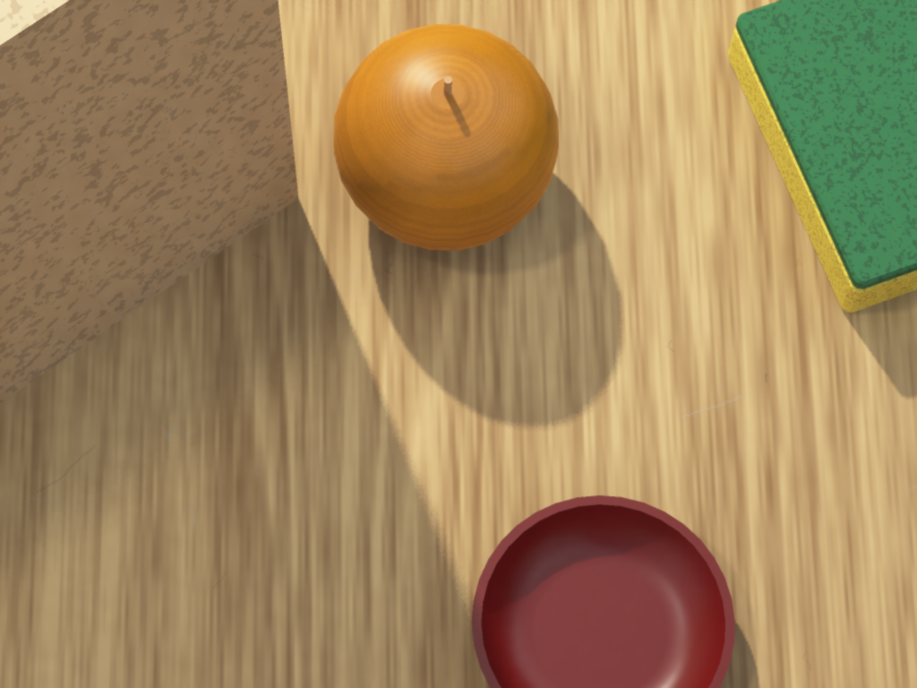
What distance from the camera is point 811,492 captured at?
0.842m

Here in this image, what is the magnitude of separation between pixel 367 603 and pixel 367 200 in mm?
130

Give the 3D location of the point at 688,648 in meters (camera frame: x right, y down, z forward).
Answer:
(0.073, 0.097, 0.818)

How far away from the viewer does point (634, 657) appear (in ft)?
2.685

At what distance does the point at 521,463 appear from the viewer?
843 millimetres

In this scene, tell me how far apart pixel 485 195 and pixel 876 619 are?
0.609 ft

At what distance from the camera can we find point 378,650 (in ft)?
2.695

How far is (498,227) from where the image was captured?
2.725 ft

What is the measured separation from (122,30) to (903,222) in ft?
0.940

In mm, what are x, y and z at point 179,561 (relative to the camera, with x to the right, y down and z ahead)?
(-90, 70, 830)

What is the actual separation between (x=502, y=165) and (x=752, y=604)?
16.3 cm

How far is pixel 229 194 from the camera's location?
82.9 cm

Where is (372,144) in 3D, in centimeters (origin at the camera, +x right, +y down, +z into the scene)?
(-2.7, -6.3, 81.6)

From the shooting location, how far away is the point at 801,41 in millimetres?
863

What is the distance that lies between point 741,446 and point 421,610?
4.69 inches

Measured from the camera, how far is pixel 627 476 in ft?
2.763

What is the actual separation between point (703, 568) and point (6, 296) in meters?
0.235

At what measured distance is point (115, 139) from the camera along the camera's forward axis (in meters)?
0.738
